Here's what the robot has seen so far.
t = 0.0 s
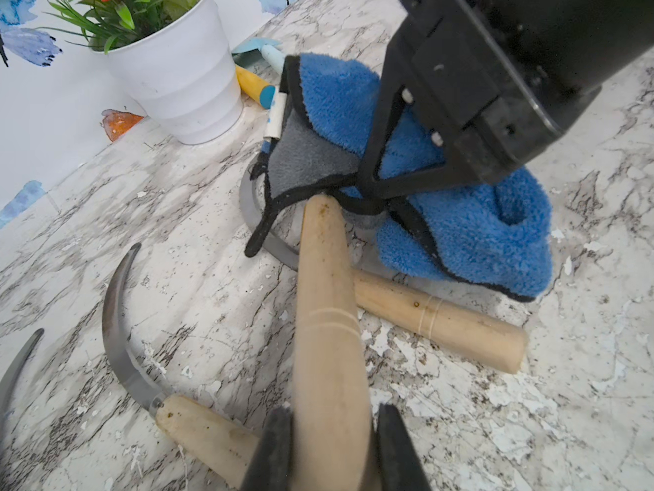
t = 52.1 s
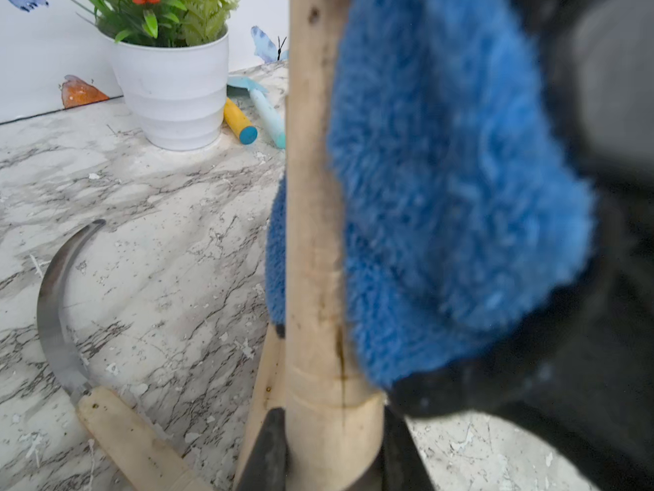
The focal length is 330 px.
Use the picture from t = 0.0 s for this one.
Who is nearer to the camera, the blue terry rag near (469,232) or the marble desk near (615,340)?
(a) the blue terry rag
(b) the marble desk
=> (a)
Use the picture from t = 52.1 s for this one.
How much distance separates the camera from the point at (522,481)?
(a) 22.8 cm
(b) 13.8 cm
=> (a)
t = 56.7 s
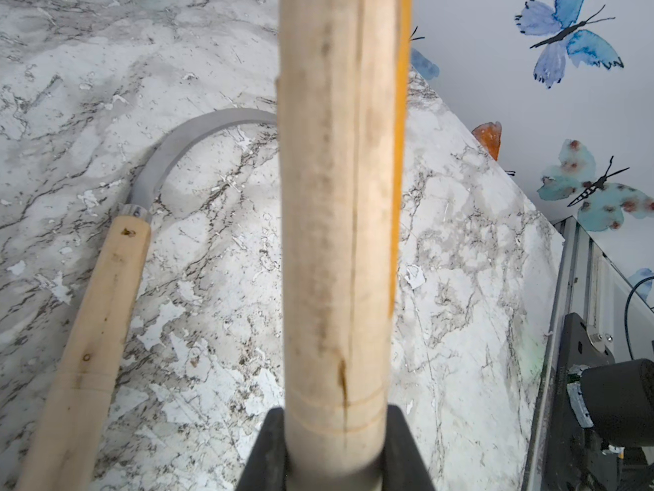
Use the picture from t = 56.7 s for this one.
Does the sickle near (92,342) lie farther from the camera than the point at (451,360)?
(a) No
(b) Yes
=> (a)
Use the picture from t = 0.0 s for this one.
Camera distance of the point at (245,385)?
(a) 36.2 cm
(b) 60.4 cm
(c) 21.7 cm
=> (c)
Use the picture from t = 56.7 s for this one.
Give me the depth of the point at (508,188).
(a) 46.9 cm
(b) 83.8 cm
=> (a)
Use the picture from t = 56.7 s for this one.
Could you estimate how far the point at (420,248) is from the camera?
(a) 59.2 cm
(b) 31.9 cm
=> (b)
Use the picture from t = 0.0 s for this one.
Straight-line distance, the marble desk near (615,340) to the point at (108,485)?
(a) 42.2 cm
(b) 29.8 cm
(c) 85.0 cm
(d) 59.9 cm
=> (b)
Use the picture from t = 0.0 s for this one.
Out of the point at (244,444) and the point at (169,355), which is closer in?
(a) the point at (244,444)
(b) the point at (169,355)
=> (a)
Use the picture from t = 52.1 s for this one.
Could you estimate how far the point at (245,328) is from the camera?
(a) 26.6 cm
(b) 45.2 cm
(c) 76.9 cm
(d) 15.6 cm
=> (a)
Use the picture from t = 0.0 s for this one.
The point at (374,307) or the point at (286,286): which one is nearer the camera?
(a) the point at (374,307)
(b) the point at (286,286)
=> (a)
